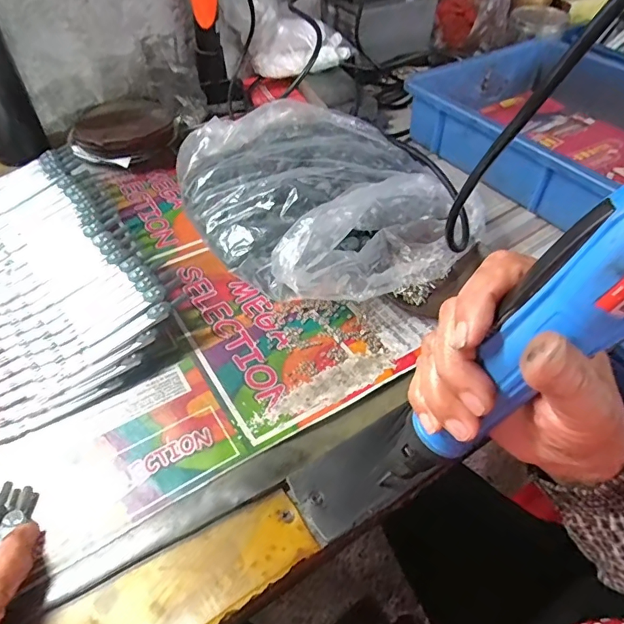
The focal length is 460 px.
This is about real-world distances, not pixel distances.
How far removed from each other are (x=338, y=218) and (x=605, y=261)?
26.9cm

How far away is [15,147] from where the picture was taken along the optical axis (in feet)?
1.830

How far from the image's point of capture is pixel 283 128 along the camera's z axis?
1.628ft

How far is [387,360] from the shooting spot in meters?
0.379

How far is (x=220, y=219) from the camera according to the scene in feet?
1.511

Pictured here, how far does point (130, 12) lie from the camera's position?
592 mm

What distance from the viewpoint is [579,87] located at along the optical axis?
0.648 m

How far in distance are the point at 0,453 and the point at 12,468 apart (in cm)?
1.5

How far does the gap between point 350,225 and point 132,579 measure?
295mm

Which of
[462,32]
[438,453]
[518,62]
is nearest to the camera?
[438,453]

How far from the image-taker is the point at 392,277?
413mm

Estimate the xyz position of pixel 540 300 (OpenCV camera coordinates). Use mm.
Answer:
(87, -4, 177)

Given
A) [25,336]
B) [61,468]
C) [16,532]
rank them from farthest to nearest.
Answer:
[25,336], [61,468], [16,532]

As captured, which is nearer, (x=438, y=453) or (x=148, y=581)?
(x=438, y=453)

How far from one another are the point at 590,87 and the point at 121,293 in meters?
0.661

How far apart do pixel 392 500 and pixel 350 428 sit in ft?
0.206

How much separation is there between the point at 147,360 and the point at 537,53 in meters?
0.693

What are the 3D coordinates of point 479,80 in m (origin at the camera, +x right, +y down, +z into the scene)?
(0.238, -0.329, 0.660)

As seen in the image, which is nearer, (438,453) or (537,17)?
(438,453)

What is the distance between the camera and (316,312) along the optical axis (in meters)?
0.413

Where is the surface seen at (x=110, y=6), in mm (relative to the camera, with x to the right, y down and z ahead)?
(-250, -379, 577)

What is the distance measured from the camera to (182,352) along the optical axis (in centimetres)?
38.1

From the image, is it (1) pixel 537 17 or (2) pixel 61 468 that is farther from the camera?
(1) pixel 537 17
